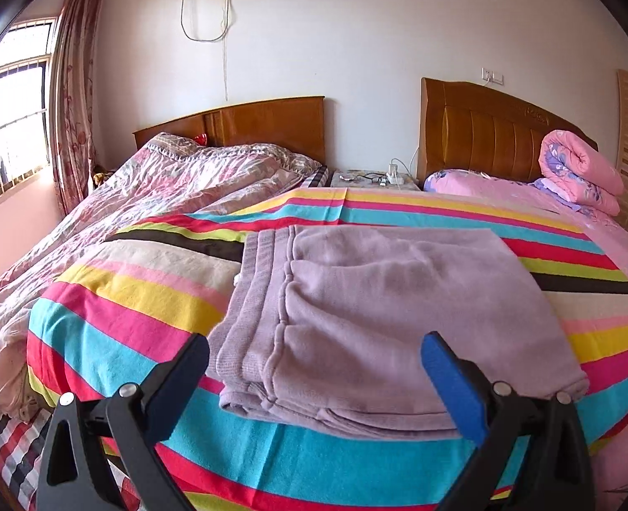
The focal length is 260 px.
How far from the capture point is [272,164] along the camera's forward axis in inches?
51.92

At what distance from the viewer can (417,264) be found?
22.4 centimetres

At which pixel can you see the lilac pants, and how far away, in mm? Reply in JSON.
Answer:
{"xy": [384, 323], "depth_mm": 176}

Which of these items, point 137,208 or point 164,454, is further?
point 137,208

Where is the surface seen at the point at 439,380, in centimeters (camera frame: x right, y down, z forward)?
(5.2, 5.1, 8.9)

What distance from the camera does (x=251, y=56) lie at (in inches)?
50.37

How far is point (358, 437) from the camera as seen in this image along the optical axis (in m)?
0.131

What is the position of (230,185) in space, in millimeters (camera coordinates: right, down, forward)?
(-359, -303, 1044)

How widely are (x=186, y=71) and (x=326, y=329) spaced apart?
6.629 feet

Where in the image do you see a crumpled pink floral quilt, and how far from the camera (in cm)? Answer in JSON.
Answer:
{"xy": [150, 198], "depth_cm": 116.9}

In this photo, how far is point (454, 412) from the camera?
7.1 centimetres

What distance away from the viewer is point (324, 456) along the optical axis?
13.7cm

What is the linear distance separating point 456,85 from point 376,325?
5.490 feet

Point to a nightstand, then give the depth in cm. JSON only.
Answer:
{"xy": [376, 179], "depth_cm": 139.6}

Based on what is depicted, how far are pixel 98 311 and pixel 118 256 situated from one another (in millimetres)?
122

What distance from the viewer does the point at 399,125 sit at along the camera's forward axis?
1.422m

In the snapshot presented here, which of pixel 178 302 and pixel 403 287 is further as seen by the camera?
pixel 178 302

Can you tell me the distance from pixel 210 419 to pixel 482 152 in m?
1.731

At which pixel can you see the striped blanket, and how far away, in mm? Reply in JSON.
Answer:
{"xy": [150, 306], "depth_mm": 246}

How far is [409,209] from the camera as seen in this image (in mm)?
474

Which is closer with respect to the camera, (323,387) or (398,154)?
(323,387)

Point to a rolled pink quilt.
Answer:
[580, 172]
